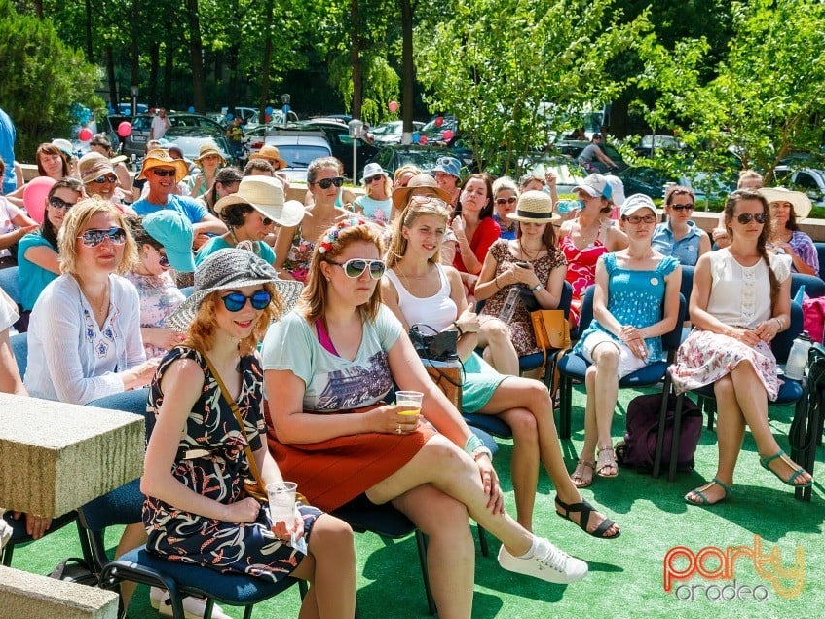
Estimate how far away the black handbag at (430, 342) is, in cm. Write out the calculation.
Endpoints: (409, 337), (458, 337)
True size ≈ 22.2 cm
Size in the image = 458 − 409 = 49 px
Focal length ≈ 960 px
Distance = focal length × true size ÷ size in the image = 960 × 22.2 ÷ 49 = 434.9 cm
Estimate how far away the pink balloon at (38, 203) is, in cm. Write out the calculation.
Endpoints: (53, 178), (37, 225)
True size ≈ 32.8 cm
Size in the image = √((53 − 37)² + (225 − 178)²) = 50 px
Distance = focal length × true size ÷ size in the image = 960 × 32.8 ÷ 50 = 629.8 cm
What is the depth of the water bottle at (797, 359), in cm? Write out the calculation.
Endpoints: (805, 331), (792, 379)
True size ≈ 27.8 cm
Size in the image = √((805 − 792)² + (379 − 331)²) = 50 px
Distance = focal length × true size ÷ size in the image = 960 × 27.8 ÷ 50 = 533.8 cm
